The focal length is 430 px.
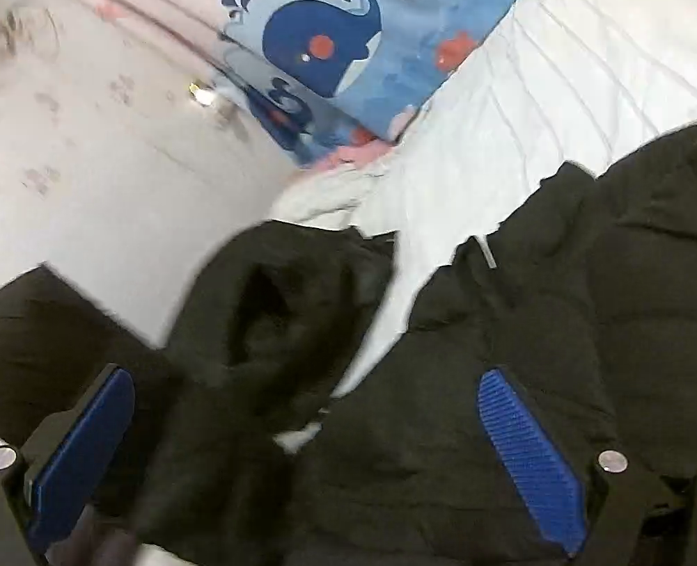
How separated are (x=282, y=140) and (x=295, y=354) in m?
0.662

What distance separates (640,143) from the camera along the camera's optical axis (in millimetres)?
301

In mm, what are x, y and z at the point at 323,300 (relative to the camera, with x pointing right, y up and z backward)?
(-35, -25, -610)

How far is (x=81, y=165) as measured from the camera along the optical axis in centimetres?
113.9

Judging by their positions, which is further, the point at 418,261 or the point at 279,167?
the point at 279,167

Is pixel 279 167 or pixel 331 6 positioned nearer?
pixel 331 6

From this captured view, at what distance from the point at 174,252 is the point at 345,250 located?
2.484 ft

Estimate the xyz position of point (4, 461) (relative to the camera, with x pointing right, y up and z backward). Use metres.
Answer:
(-0.069, -0.040, -0.062)

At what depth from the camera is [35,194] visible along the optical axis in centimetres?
102.6

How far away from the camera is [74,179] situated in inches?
43.78

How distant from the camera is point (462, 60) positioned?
0.733 metres

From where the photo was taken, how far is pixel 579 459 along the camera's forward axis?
0.076 m

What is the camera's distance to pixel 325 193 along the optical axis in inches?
35.90

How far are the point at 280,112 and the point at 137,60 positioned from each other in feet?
1.756

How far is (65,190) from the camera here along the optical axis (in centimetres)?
108.5

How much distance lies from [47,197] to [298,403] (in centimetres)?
104.2

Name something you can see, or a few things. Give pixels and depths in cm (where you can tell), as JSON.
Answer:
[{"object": "blue whale-print blanket", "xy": [375, 26], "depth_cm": 73.9}, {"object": "white quilted bed", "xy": [549, 87], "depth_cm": 45.8}, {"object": "large black puffer jacket", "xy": [690, 295]}]

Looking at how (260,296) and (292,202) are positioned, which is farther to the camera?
(292,202)
